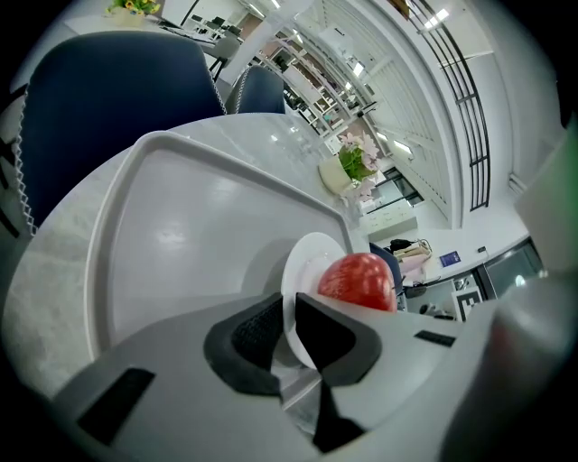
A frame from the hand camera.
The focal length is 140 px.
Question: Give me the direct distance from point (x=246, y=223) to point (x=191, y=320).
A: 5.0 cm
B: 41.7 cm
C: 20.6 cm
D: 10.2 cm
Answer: D: 10.2 cm

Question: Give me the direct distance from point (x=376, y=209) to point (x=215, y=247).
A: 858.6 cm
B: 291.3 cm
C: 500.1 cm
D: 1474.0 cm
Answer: C: 500.1 cm

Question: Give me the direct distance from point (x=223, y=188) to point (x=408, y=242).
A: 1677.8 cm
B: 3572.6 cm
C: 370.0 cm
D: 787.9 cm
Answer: C: 370.0 cm

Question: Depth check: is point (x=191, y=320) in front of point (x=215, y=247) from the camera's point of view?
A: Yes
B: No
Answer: A: Yes

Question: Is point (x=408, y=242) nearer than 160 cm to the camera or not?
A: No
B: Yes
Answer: A: No

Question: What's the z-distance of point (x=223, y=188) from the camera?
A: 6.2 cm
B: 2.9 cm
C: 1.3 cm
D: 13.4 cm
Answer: D: 13.4 cm

